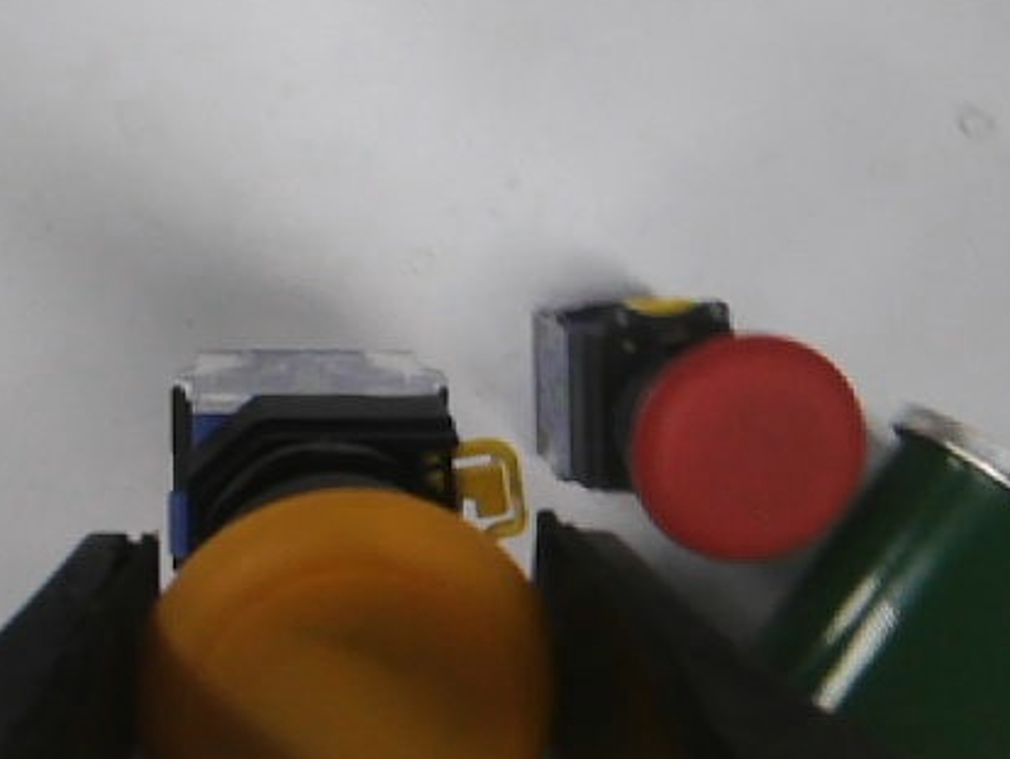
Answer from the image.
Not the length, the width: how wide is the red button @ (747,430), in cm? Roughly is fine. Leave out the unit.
4

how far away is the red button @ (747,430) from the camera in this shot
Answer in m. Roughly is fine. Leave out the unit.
0.19

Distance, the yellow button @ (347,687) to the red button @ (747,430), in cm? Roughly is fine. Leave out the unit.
11

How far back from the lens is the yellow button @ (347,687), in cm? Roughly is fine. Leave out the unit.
10

